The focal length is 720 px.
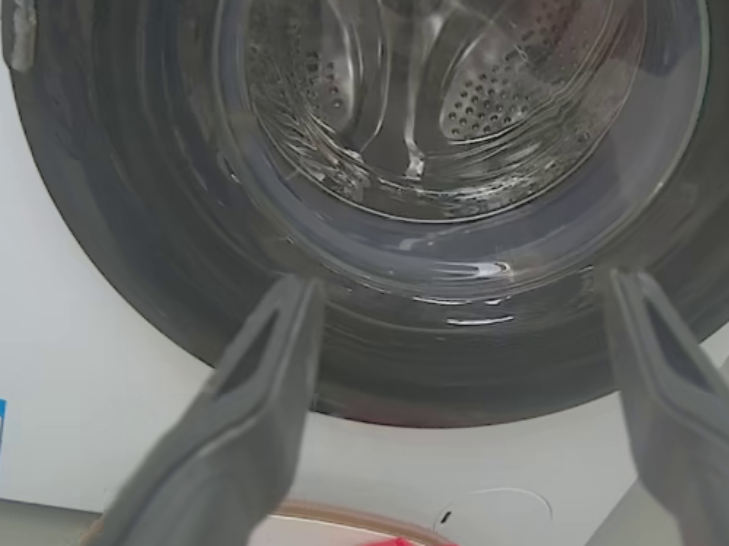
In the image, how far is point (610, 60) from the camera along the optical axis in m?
0.45

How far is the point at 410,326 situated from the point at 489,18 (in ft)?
0.71

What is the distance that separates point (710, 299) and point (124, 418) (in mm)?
446

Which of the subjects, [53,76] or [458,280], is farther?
[458,280]

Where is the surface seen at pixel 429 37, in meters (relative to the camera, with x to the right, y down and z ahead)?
(0.041, -0.153, 0.459)

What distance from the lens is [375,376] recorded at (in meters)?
0.52

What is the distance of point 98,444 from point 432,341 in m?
0.28

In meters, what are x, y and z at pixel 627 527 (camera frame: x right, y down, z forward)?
(0.320, 0.316, 0.846)

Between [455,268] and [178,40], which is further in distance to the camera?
[455,268]

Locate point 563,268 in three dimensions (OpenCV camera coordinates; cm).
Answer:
(14.4, -0.2, 50.9)

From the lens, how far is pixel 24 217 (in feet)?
1.62

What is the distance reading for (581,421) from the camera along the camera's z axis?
0.60 metres

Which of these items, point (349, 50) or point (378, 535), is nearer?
point (349, 50)

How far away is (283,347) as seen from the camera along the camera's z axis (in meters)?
0.09

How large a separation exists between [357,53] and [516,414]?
282 millimetres

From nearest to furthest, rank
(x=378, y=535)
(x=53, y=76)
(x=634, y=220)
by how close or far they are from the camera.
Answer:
(x=53, y=76)
(x=634, y=220)
(x=378, y=535)

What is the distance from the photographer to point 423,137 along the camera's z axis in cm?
50.4

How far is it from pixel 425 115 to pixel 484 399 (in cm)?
20.9

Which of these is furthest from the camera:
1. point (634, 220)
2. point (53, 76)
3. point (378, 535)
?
point (378, 535)

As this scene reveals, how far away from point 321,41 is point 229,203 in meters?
0.12

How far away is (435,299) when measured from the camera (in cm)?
52.0

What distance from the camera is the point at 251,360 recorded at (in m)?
0.10

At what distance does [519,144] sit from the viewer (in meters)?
0.51
